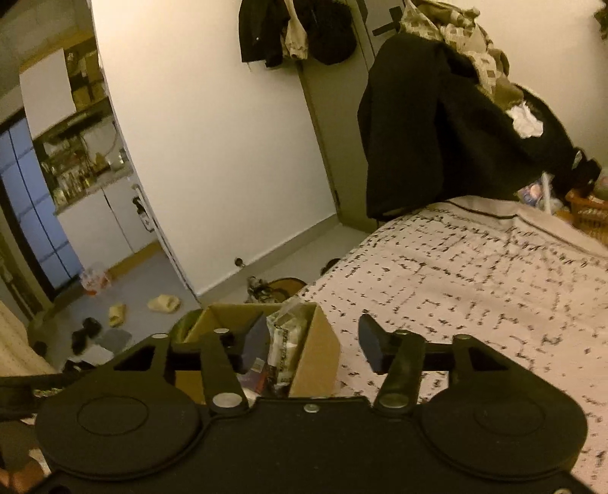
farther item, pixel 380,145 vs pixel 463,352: Pixel 380,145
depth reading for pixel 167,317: 130cm
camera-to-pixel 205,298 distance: 131cm
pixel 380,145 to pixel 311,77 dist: 99cm
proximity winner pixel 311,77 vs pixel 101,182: Pixel 311,77
